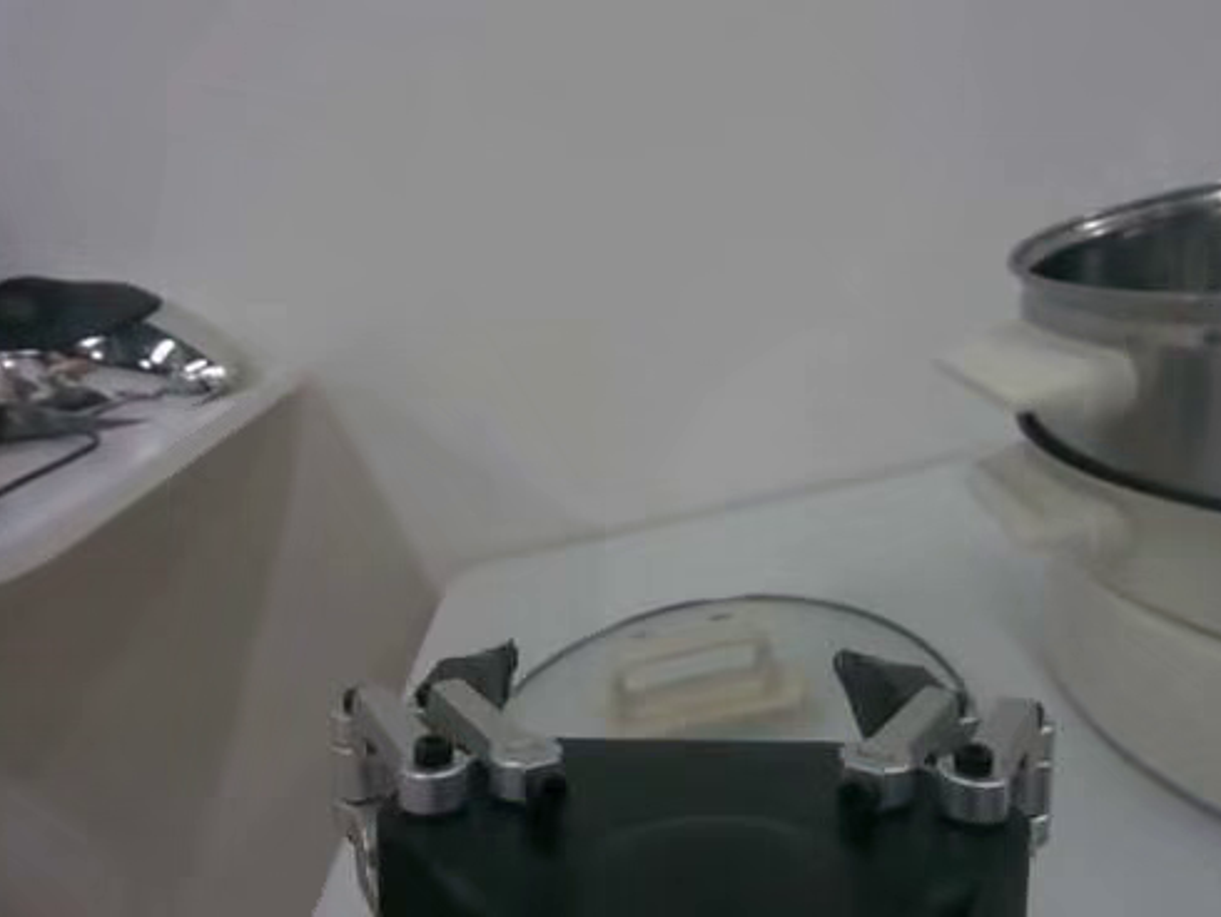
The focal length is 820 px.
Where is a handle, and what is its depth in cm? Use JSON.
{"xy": [1035, 370], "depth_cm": 30.5}
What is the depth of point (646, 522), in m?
0.712
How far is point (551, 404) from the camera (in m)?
0.679
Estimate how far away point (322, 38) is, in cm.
58.3
